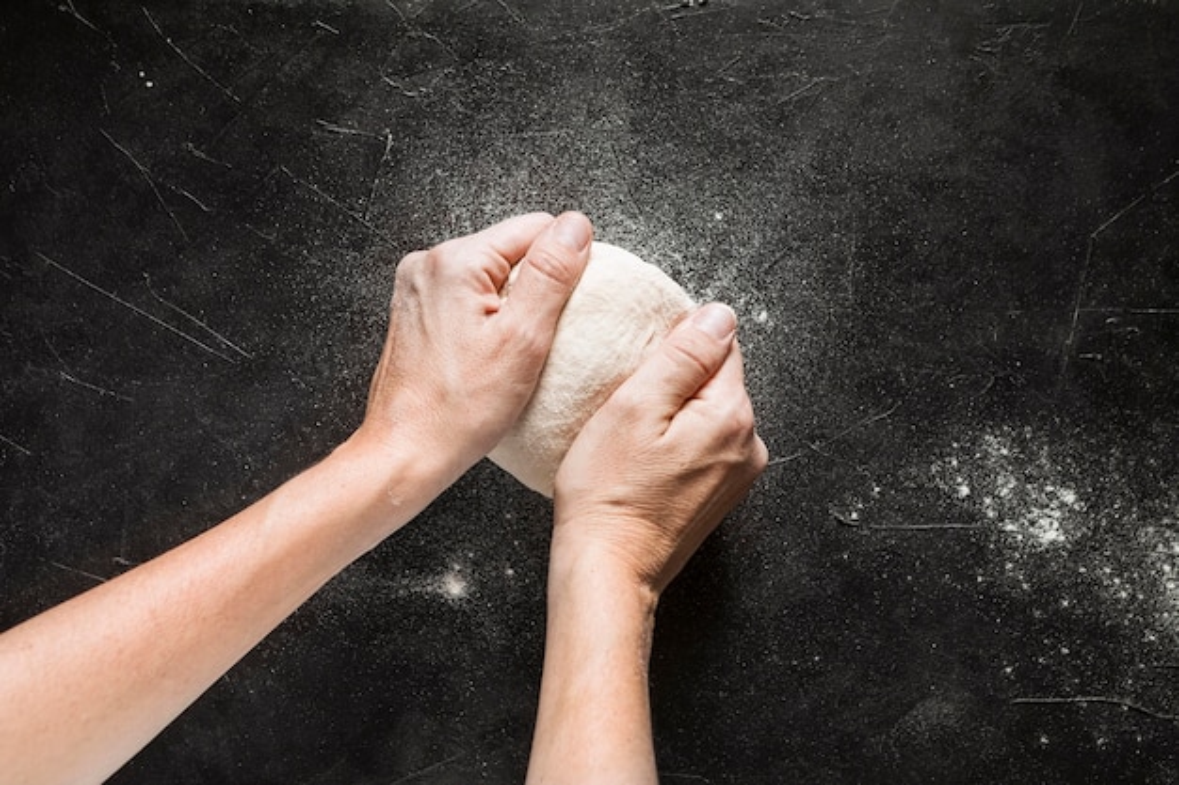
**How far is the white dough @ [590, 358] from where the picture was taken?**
The camera is 89.4 centimeters from the white dough @ [590, 358].

